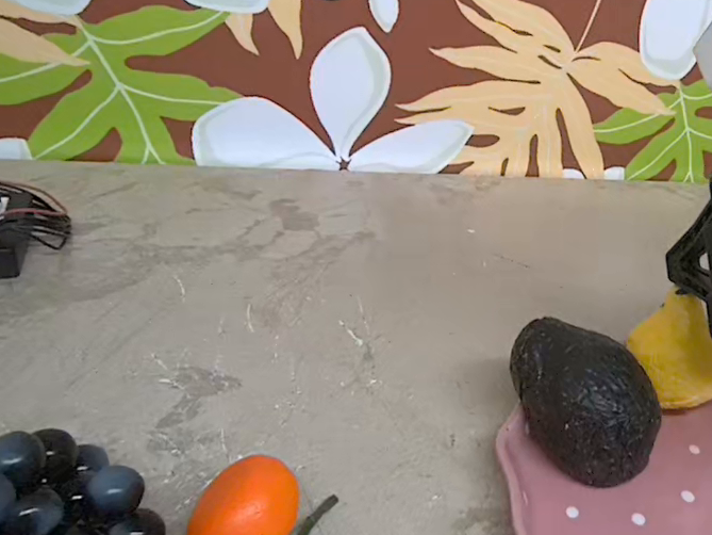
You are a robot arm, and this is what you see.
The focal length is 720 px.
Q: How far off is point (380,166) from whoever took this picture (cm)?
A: 67.4 centimetres
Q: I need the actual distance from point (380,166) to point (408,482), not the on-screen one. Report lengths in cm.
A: 36.9 centimetres
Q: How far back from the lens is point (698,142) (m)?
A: 0.682 metres
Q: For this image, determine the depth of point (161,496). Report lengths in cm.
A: 35.1 centimetres
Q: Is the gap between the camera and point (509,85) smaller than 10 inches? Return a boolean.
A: false
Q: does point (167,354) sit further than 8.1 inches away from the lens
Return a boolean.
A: true
